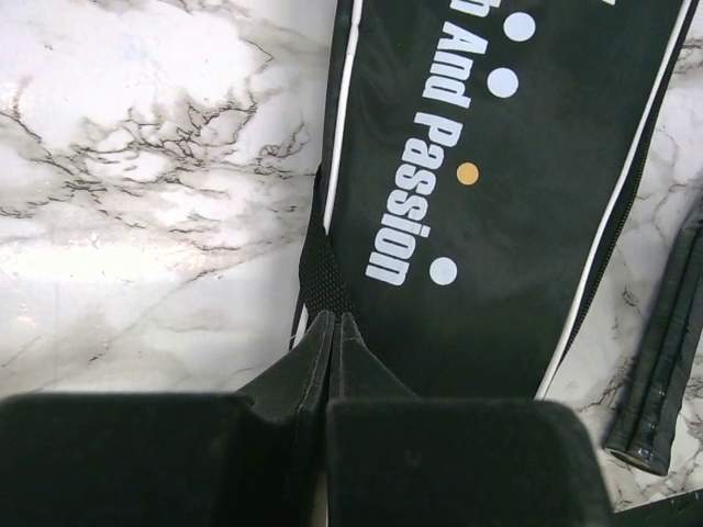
distance camera to the surface at (24, 293):
165 millimeters
the surface at (69, 270) observed depth:
171 millimeters
the surface at (107, 232) distance from viewpoint:
176 millimeters
proximity winner the surface at (287, 282) vs the surface at (655, 426):
The surface at (287, 282)
